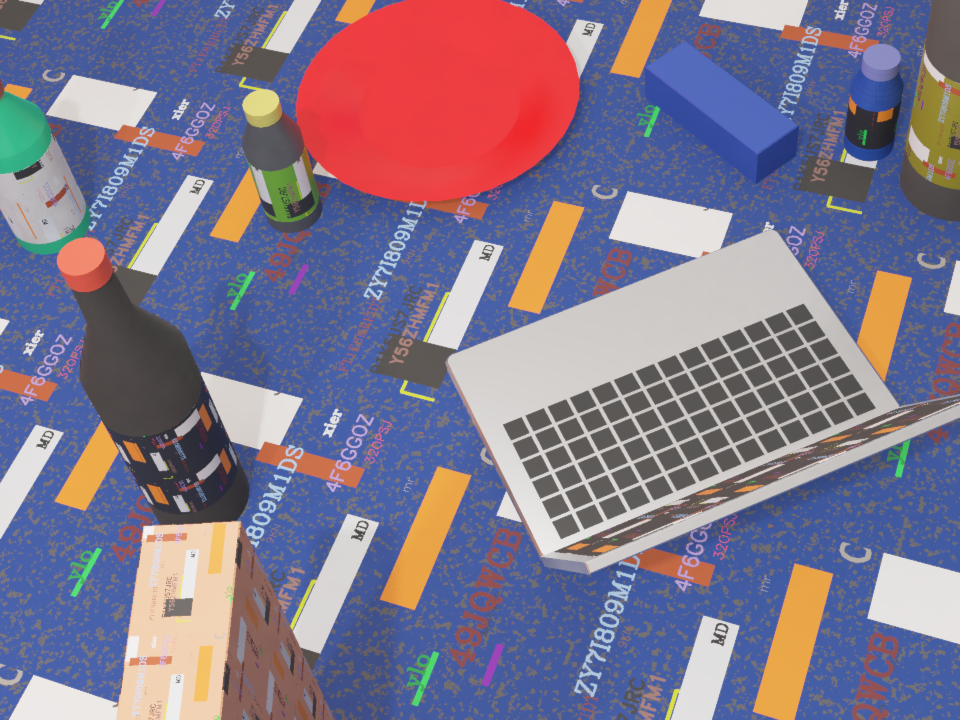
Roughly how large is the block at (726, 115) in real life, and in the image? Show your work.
Physical span ≈ 15.0 cm
Edges: (656, 60), (786, 162)
Span in pixels = √((786 - 656)² + (162 - 60)²) = 165 px
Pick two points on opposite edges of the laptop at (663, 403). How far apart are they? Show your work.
Physical span ≈ 30.0 cm
Edges: (498, 473), (845, 328)
Span in pixels = √((845 - 498)² + (473 - 328)²) = 376 px
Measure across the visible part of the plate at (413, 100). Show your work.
Physical span ≈ 25.7 cm
Edges: (297, 100), (577, 100)
Span in pixels = 577 - 297 = 280 px
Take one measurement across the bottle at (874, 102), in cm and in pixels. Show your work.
Physical span ≈ 4.1 cm
Edges: (849, 98), (899, 106)
Span in pixels = √((899 - 849)² + (106 - 98)²) = 51 px
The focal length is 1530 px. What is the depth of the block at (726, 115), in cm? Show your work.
Distance from the camera = focal length × physical span / span in pixels = 1530 × 15.0 / 165 = 139.1 cm
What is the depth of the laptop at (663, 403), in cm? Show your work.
Distance from the camera = focal length × physical span / span in pixels = 1530 × 30.0 / 376 = 122.1 cm
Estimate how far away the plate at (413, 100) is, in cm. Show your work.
Distance from the camera = focal length × physical span / span in pixels = 1530 × 25.7 / 280 = 140.4 cm
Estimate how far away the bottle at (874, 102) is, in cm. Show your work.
Distance from the camera = focal length × physical span / span in pixels = 1530 × 4.1 / 51 = 123.0 cm
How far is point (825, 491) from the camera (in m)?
1.142
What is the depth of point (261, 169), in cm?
127.5
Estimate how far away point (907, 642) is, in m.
1.068
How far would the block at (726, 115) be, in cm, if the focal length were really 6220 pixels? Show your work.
Distance from the camera = focal length × physical span / span in pixels = 6220 × 15.0 / 165 = 565.5 cm
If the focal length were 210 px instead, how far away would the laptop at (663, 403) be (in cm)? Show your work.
Distance from the camera = focal length × physical span / span in pixels = 210 × 30.0 / 376 = 16.8 cm
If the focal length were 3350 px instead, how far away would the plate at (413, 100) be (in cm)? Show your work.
Distance from the camera = focal length × physical span / span in pixels = 3350 × 25.7 / 280 = 307.5 cm
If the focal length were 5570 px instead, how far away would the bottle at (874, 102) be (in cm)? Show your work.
Distance from the camera = focal length × physical span / span in pixels = 5570 × 4.1 / 51 = 447.8 cm
